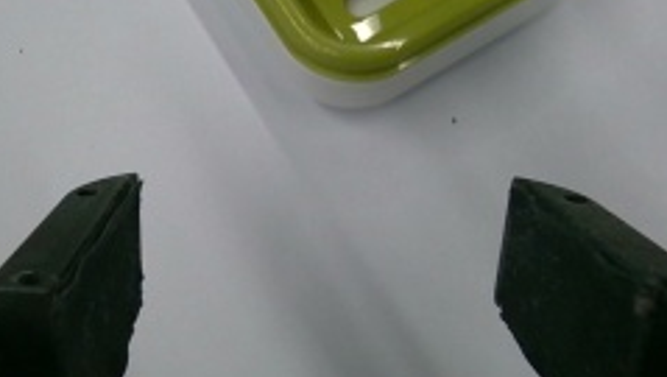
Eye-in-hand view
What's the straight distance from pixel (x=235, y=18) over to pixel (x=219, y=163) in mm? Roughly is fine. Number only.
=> 48
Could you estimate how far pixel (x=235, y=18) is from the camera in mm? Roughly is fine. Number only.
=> 188
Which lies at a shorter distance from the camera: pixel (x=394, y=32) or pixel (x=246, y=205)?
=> pixel (x=394, y=32)
